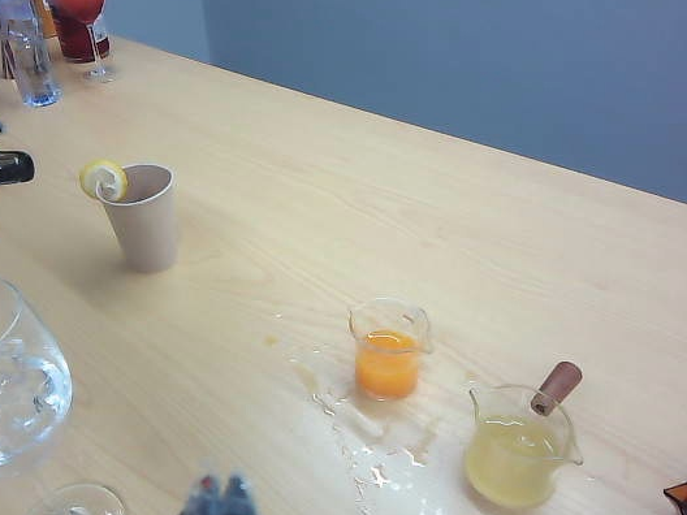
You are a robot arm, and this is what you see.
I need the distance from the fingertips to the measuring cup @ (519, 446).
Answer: Distance is 37.0 cm.
